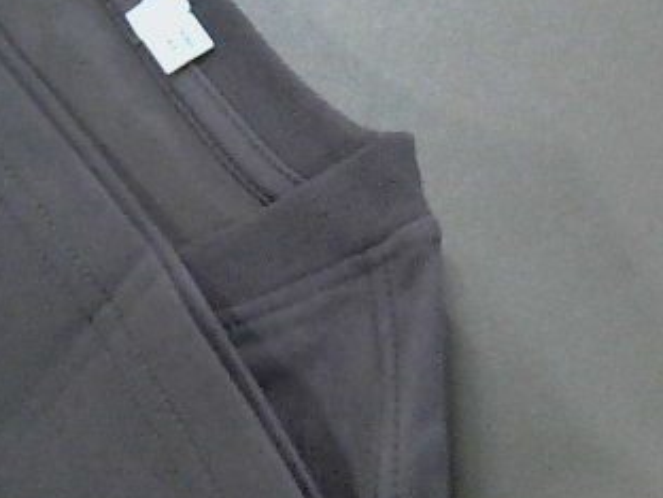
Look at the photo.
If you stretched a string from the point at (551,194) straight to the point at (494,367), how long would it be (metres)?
They're about 0.039m apart.

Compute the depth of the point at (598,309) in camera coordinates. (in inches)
I'd say 8.3in.

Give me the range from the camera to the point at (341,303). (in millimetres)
206mm, roughly.

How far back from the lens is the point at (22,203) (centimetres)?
Estimated at 22.1cm.

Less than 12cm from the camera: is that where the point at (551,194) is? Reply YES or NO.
NO.

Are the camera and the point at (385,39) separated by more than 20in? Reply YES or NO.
NO.

